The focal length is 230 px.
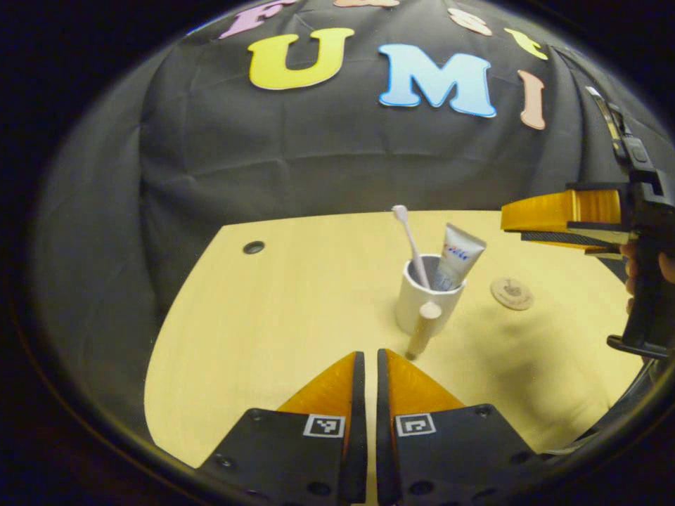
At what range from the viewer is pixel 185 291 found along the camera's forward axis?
1.341ft

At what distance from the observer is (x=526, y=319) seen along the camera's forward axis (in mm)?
273

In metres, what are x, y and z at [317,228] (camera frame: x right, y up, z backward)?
(-0.056, 0.078, -0.607)

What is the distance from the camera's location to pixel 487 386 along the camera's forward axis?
7.66 inches

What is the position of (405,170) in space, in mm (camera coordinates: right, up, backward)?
(209, 301, -640)

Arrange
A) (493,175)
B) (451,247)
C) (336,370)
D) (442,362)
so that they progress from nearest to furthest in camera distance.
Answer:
1. (336,370)
2. (451,247)
3. (442,362)
4. (493,175)

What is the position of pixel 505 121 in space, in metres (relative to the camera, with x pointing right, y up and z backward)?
(0.582, 0.555, -0.488)

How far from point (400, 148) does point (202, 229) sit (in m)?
0.780

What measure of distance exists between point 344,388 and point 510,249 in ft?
1.912

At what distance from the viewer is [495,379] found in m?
0.199

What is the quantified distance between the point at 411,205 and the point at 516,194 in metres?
0.473

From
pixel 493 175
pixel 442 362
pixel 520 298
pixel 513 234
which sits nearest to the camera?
pixel 442 362

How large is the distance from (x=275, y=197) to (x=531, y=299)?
77.2 cm

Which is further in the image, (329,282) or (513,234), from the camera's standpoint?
(513,234)

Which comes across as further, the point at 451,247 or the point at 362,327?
the point at 362,327

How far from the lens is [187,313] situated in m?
0.352

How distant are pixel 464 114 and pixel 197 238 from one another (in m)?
1.103

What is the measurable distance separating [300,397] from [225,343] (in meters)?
0.282

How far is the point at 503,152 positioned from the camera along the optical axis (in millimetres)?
564

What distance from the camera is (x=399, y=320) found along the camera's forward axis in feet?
1.011

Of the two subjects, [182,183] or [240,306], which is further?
[182,183]

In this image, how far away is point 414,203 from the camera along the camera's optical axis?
0.693 meters

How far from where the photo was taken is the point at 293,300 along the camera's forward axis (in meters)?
0.378
